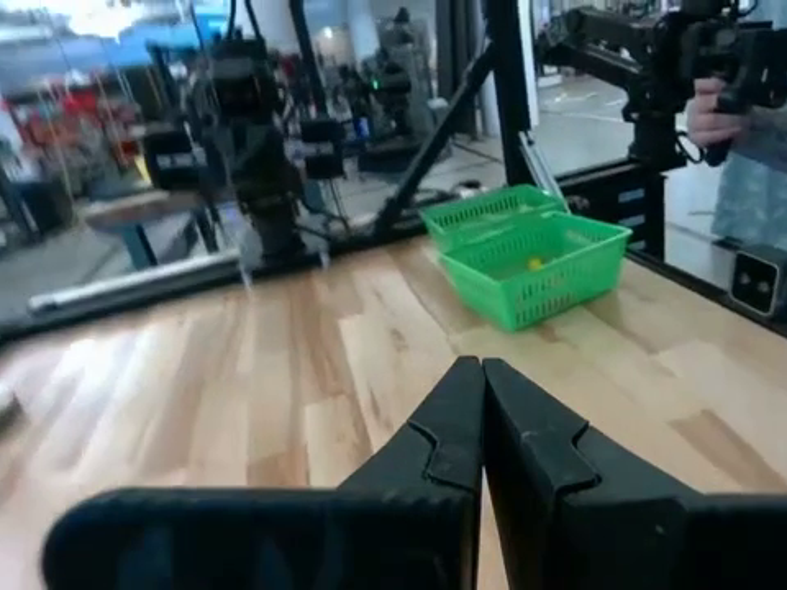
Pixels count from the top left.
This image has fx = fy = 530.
Question: If the gripper moves 20 cm in the direction it points, is it still short of the green basket at [543, 267], or not?
Answer: Yes

Question: To get my fingers lined up with the green basket at [543, 267], which way and how far do I move sideways?
Answer: Right 8.3 cm

